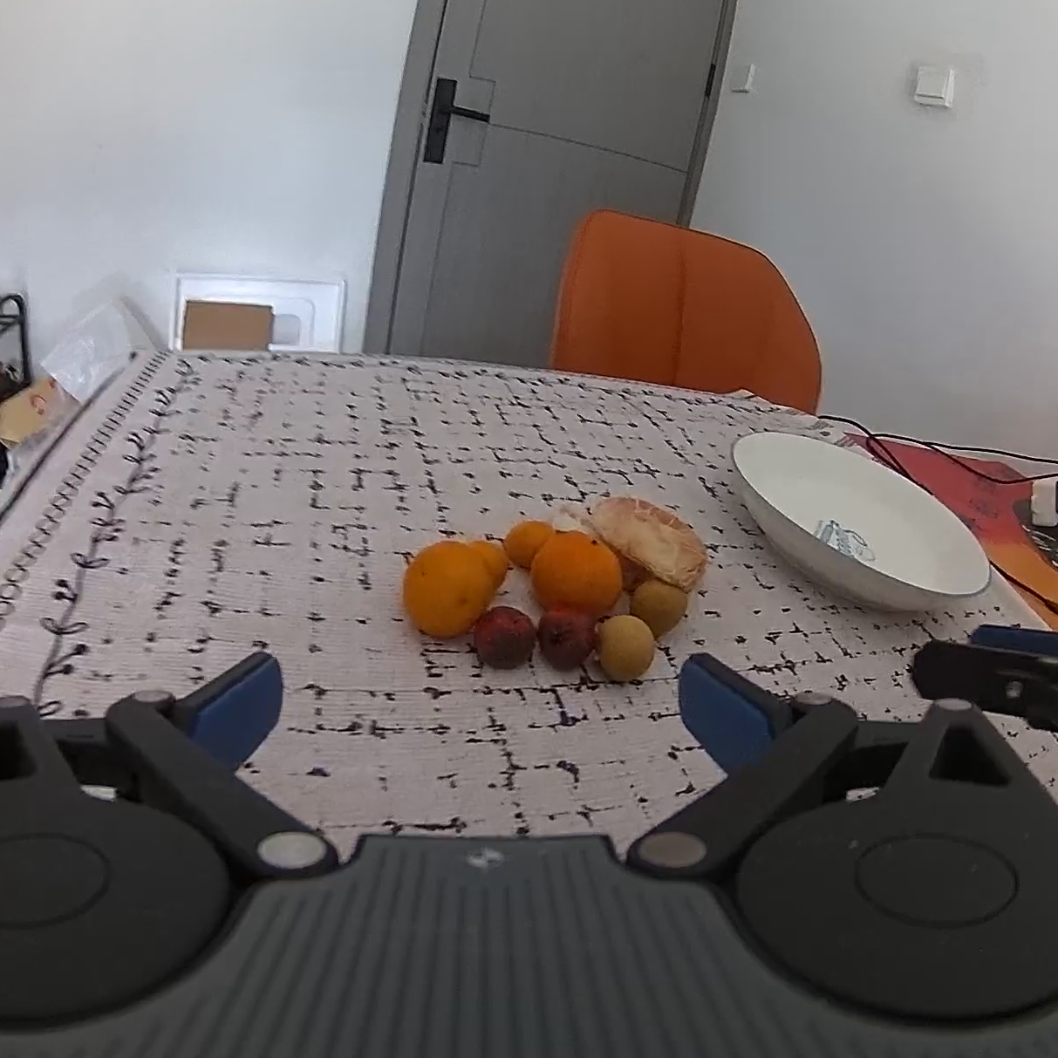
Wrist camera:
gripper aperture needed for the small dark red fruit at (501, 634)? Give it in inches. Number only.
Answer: 1.0
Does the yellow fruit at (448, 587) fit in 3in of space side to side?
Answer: yes
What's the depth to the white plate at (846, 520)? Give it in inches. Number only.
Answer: 17.1
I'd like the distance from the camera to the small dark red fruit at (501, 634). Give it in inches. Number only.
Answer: 10.0
